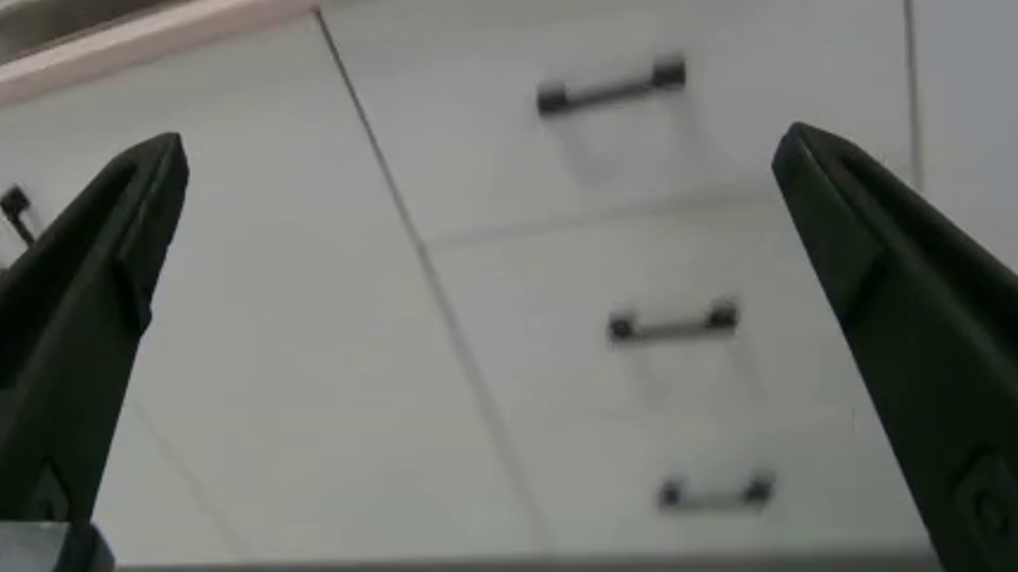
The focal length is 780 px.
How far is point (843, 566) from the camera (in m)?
0.818
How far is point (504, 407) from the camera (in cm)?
74.4
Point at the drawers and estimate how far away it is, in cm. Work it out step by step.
Pixel: (611, 91)
Endpoints: (388, 156), (900, 4)
Apparent span = sqrt((900 - 388)**2 + (156 - 4)**2) = 534 px
Physical span ~ 36.1 cm
Depth = focal length * physical span / apparent span = 780 * 36.1 / 534 = 52.7 cm
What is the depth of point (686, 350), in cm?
66.7
